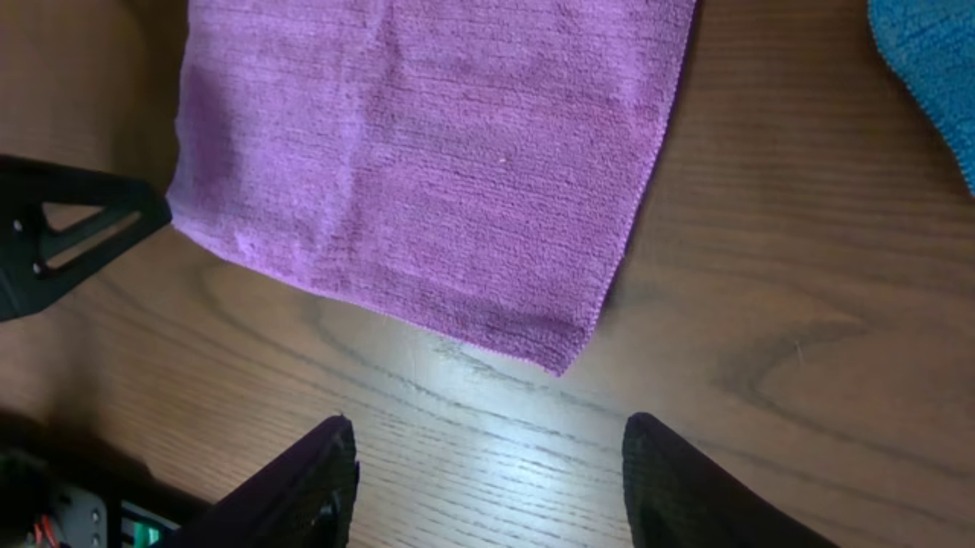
The along-axis distance from the fingertips to the purple cloth located at 421,136 works out to 19.1 cm.
To be in line with the blue cloth located at 922,28, the fingertips should slide 15.5 cm right.
Before approaching the purple cloth located at 421,136, the arm must first move 3.3 cm left and 2.9 cm up.
To face the blue cloth located at 922,28 head-on, the arm should shift in its camera frame up.
Depth-wise, along the approach, the blue cloth located at 922,28 lies in front of the fingers by 12.3 cm.
